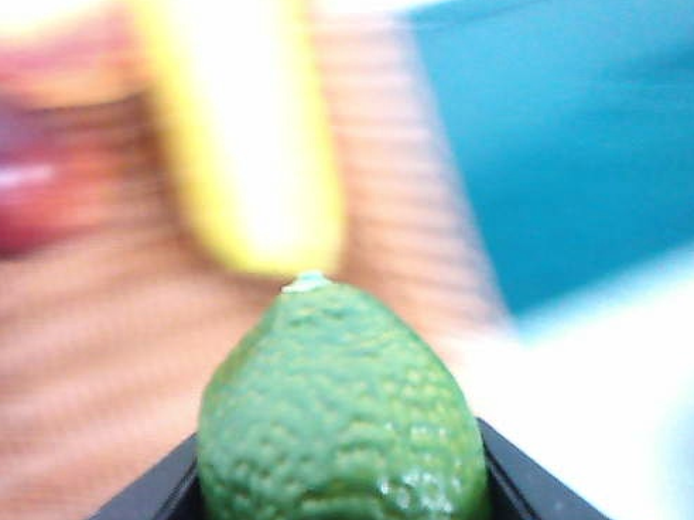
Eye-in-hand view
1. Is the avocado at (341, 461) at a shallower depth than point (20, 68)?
yes
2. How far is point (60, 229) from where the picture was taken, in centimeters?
24.8 cm
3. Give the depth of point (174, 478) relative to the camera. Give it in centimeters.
9.7 cm
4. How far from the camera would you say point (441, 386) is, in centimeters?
9.6 cm
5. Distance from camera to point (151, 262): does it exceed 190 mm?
yes
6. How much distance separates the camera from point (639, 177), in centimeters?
31.2 cm
